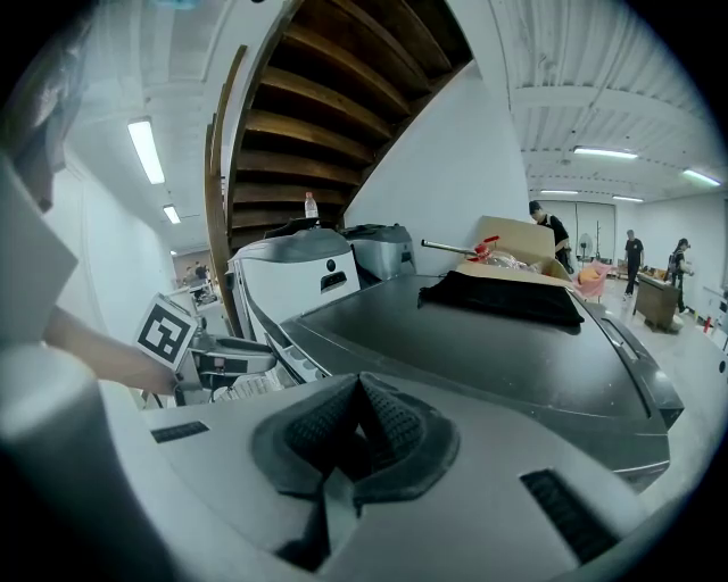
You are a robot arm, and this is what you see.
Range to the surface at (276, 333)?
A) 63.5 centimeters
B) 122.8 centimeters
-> A) 63.5 centimeters
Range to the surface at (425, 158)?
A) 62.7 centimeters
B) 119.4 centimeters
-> B) 119.4 centimeters
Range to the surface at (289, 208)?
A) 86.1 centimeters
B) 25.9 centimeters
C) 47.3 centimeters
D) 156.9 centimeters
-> D) 156.9 centimeters
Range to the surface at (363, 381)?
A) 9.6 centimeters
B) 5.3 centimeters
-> A) 9.6 centimeters
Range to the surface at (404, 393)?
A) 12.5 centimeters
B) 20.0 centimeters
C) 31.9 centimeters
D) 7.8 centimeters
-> D) 7.8 centimeters
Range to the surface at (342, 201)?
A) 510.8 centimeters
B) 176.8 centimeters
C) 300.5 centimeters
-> B) 176.8 centimeters
